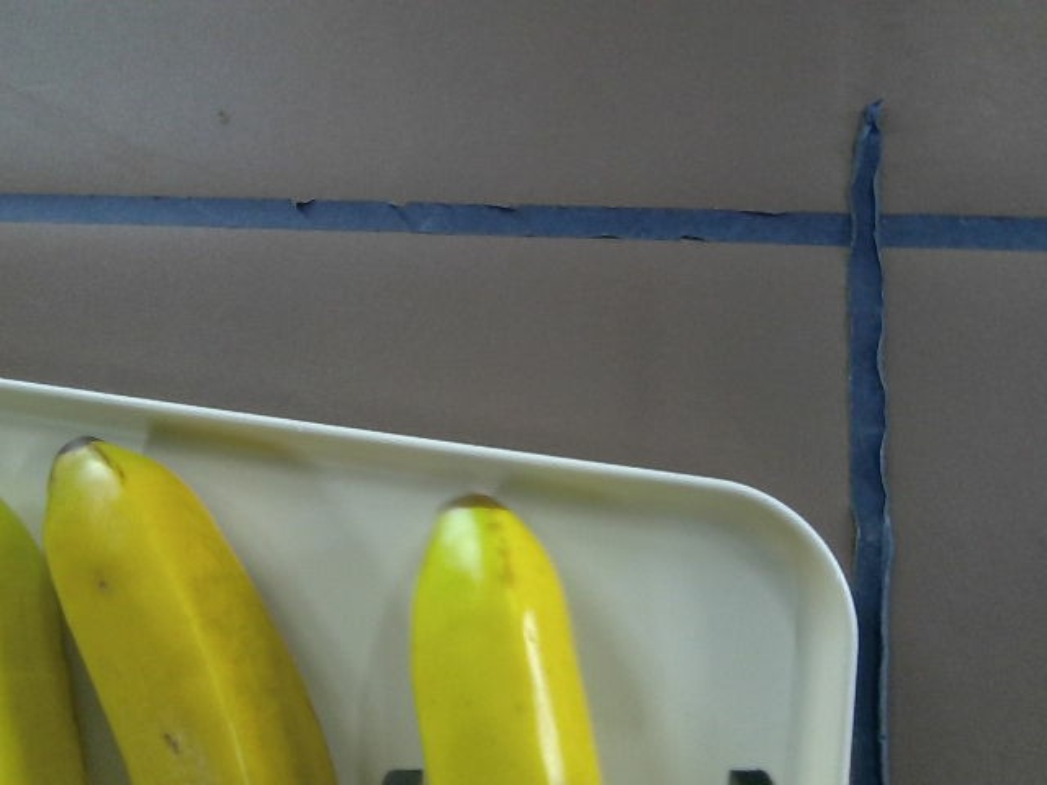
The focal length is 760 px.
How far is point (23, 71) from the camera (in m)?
0.258
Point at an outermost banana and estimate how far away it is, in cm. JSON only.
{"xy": [499, 654], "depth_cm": 15.9}
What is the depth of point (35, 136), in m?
0.252
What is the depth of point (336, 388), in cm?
21.9
